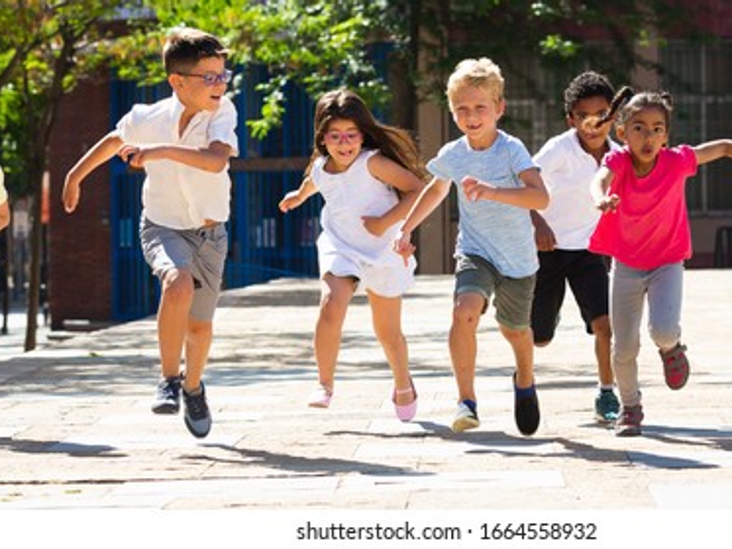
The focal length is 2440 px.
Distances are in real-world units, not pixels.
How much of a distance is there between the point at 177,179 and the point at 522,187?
5.06 ft

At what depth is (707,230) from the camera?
4569 cm

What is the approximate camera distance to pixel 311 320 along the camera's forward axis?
2509 centimetres

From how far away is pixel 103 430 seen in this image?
1155 centimetres

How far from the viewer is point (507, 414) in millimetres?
11789

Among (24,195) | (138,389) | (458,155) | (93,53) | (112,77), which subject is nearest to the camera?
(458,155)

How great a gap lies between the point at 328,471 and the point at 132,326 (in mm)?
16667

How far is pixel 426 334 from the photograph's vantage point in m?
21.4

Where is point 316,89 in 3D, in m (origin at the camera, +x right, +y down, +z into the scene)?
(-0.69, -2.61, 34.39)

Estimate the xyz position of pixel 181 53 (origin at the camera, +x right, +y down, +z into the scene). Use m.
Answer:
(-0.78, -0.94, 10.43)

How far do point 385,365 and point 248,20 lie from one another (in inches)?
564

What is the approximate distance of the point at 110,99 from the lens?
4716 cm

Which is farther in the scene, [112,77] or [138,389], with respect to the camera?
[112,77]

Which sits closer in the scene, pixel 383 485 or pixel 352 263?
pixel 383 485

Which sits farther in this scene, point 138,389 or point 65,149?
point 65,149

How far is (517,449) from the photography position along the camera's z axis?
385 inches

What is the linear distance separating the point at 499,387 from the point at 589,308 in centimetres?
269

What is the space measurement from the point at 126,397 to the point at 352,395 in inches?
55.6

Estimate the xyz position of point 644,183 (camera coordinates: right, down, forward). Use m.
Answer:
(1.17, -0.38, 10.24)

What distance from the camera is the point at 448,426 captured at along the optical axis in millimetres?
11166

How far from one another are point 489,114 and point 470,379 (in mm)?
1157

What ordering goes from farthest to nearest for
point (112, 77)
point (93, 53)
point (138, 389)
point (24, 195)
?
point (24, 195) > point (112, 77) > point (93, 53) > point (138, 389)

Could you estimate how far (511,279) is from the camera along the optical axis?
33.9 ft
